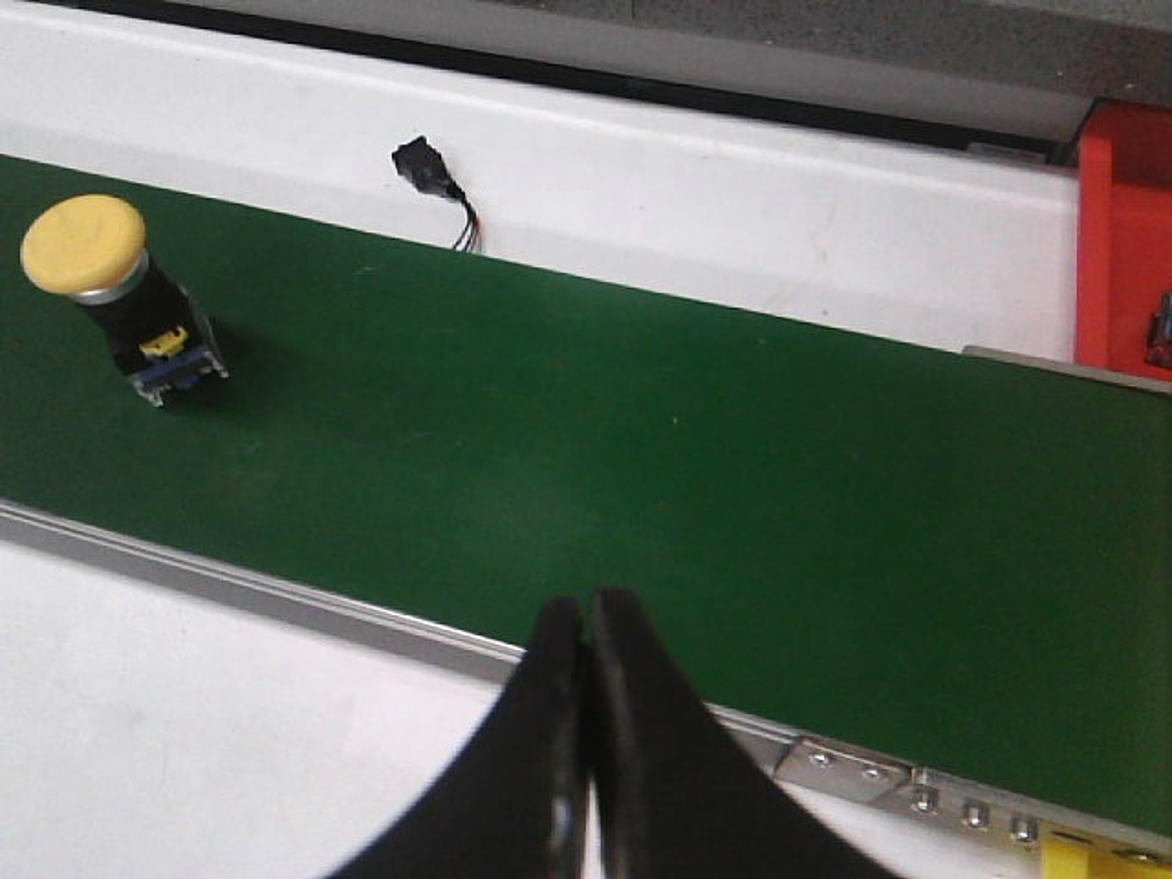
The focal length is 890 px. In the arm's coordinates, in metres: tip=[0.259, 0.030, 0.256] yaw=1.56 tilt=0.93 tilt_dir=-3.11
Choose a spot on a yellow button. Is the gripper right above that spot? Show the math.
Yellow button: pixel (83, 246)
Where the gripper would land: (641, 846)
Offset right in the image ~ -0.154 m
Offset up in the image ~ 0.157 m
Image right, in the arm's axes = (cos(yaw), sin(yaw)) = (cos(1.56), sin(1.56)) = (0.011, 1.000)
Image up, in the arm's axes = (-sin(yaw), cos(yaw)) = (-1.000, 0.011)
Move = offset right * image right + offset up * image up = -0.154 * (0.011, 1.000) + 0.157 * (-1.000, 0.011) = (-0.159, -0.152) m
Goal = tip + move = (0.259, 0.030) + (-0.159, -0.152) = (0.100, -0.122) m
Distance to move = sqrt((-0.159)**2 + (-0.152)**2) = 0.220 m
Lined up (within 0.02 m)? 0.220 >= 0.02, so no
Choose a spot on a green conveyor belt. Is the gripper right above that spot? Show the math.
Green conveyor belt: pixel (892, 548)
Where the gripper would land: (641, 846)
Offset right in the image ~ 0.086 m
Offset up in the image ~ 0.083 m
Image right, in the arm's axes = (cos(yaw), sin(yaw)) = (cos(1.56), sin(1.56)) = (0.011, 1.000)
Image up, in the arm's axes = (-sin(yaw), cos(yaw)) = (-1.000, 0.011)
Move = offset right * image right + offset up * image up = 0.086 * (0.011, 1.000) + 0.083 * (-1.000, 0.011) = (-0.082, 0.087) m
Goal = tip + move = (0.259, 0.030) + (-0.082, 0.087) = (0.177, 0.117) m
Distance to move = sqrt((-0.082)**2 + 0.087**2) = 0.120 m
Lined up (within 0.02 m)? 0.120 >= 0.02, so no
